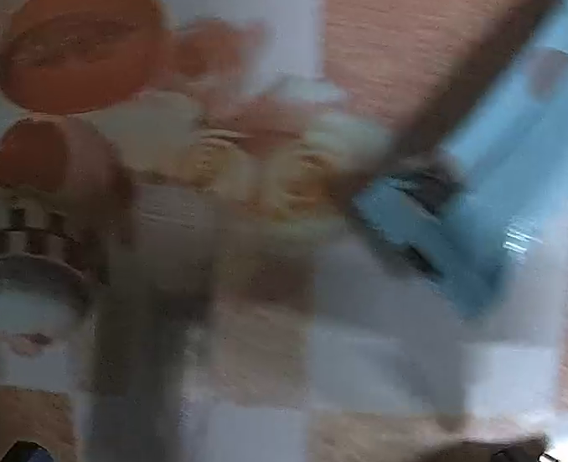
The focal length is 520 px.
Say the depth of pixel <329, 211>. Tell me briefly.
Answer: It's about 10.2 centimeters away.
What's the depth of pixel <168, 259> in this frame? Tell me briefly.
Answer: I'd estimate 10.6 centimeters.
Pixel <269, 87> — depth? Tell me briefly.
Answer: It's 10.1 centimeters away.
